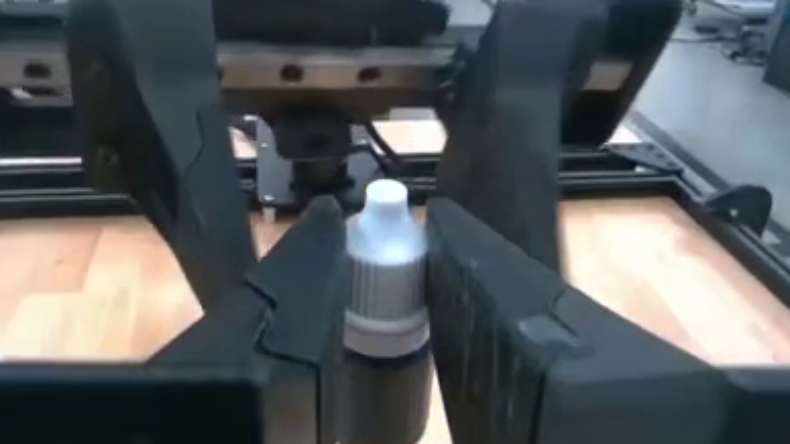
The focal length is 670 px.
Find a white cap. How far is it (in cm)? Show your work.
Location: (385, 330)
Edge pixels: (386, 180), (386, 357)
Apparent span = 357 - 180 = 177 px
Physical span ≈ 2.6 cm
Depth = focal length · physical span / apparent span = 670 · 2.6 / 177 = 9.8 cm
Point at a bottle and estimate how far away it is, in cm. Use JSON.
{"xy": [385, 377], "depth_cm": 10.0}
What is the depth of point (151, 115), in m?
0.132
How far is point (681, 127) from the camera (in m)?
2.743
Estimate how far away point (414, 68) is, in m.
0.176
